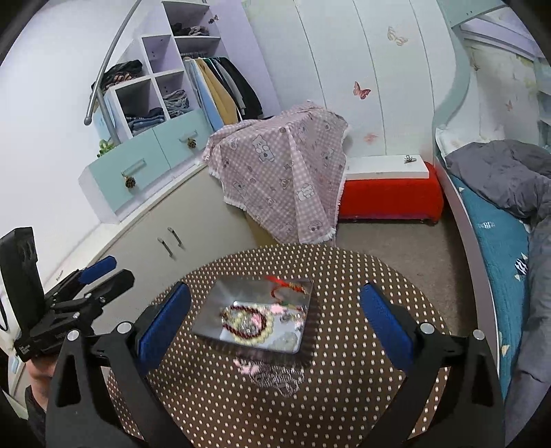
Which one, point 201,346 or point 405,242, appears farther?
point 405,242

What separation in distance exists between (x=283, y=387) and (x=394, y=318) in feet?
0.662

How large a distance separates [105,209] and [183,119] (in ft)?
2.001

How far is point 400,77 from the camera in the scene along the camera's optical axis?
0.951 metres

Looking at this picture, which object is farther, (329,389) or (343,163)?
(343,163)

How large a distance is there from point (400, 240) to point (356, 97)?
990 mm

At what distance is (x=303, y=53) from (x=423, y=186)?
1.175 metres

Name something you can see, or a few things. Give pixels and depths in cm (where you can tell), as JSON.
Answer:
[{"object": "red bench", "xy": [389, 196], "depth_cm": 118.5}, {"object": "tin", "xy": [227, 293], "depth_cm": 30.9}, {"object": "pink checked cloth", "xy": [286, 172], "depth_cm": 93.8}, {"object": "chain", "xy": [276, 374]}, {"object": "bracelet", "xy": [248, 322]}]

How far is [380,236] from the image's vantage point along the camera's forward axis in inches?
50.00

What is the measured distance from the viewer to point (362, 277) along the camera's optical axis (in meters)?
0.292

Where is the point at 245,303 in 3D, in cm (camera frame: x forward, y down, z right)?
(31.4, 12.2, -4.6)

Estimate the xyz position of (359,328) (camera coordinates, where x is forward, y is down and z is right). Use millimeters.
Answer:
(233, 133, 108)

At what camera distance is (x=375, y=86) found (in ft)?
3.527

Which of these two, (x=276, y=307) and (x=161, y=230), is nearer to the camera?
(x=276, y=307)

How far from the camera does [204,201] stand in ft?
3.382

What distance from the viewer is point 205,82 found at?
99.0 cm

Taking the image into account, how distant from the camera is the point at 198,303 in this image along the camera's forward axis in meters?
0.354

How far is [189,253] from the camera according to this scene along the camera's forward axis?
3.131 feet
